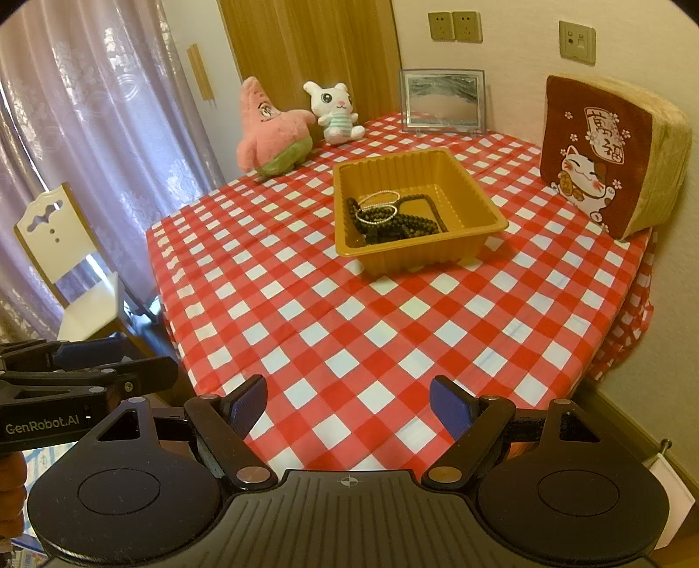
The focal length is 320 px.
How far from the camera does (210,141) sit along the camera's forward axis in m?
1.297

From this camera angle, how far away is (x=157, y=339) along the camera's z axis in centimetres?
158.5

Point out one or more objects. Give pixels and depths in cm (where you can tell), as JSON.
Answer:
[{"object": "white rabbit plush", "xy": [334, 112], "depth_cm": 71.3}, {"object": "lucky-cat cushion", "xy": [599, 153], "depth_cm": 36.3}, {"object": "tan plastic tray", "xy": [476, 192], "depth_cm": 41.8}, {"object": "pink star plush", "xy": [271, 131], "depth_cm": 63.2}, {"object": "white chair", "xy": [66, 262]}, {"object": "red-and-white checked tablecloth", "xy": [393, 315], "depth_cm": 38.0}]

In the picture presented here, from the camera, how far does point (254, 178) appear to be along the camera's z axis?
29.10 inches

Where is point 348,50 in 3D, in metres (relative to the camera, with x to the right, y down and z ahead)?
(-0.004, -0.694, 0.708)

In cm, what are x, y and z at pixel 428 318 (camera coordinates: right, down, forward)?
(9.0, 1.9, 36.7)

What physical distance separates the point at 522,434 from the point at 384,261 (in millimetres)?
334

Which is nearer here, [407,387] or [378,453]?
[378,453]

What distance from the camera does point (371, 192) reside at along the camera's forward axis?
57.7cm

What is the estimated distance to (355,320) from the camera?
15.12 inches

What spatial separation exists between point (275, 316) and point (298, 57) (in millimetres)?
684

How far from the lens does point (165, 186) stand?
1359 mm

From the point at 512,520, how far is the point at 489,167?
2.244 ft

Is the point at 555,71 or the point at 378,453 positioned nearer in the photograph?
the point at 378,453

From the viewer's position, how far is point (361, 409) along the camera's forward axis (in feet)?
1.000

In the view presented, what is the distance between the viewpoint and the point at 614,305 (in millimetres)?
316

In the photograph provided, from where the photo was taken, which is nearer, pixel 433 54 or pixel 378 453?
pixel 378 453

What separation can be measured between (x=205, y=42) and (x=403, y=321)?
0.969 meters
